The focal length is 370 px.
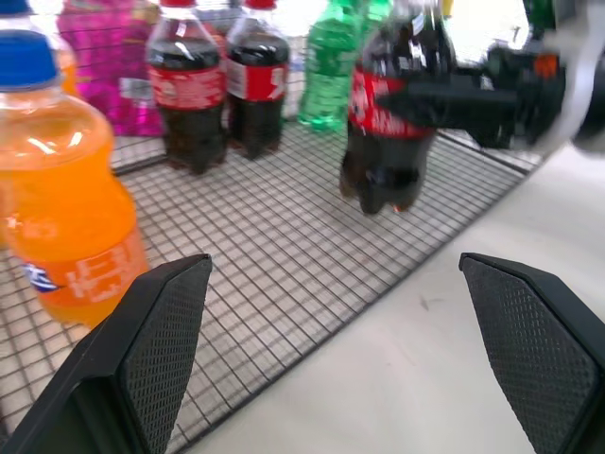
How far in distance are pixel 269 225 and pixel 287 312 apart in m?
0.091

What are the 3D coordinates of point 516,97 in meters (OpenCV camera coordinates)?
(0.124, -0.077, 0.214)

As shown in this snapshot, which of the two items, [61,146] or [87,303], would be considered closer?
[61,146]

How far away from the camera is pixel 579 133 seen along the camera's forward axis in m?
0.235

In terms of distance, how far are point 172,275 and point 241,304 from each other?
18.0cm

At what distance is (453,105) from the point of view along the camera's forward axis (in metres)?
0.218

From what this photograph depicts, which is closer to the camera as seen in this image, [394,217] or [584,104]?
[584,104]

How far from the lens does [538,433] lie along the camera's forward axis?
0.232ft

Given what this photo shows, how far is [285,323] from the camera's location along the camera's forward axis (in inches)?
9.69

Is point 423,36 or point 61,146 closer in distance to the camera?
point 61,146

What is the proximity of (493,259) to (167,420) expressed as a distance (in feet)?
0.264

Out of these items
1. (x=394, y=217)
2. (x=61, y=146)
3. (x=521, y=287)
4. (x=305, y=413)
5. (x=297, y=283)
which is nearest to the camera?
(x=521, y=287)

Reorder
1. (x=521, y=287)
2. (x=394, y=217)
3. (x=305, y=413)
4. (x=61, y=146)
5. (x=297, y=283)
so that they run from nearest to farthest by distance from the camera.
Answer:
(x=521, y=287) → (x=61, y=146) → (x=305, y=413) → (x=297, y=283) → (x=394, y=217)

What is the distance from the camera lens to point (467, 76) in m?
0.223

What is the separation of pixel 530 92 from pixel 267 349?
21.8 centimetres

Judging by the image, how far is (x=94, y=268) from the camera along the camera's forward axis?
193 mm

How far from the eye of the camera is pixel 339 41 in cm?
38.1

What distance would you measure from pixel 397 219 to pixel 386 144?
10.5cm

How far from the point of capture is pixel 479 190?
15.15 inches

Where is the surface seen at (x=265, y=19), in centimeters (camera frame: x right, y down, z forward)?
(-3.3, -18.7, 32.9)

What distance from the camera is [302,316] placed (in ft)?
0.823

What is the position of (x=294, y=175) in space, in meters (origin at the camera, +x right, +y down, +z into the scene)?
(-0.008, -0.056, 0.386)

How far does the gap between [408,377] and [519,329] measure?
0.532 feet
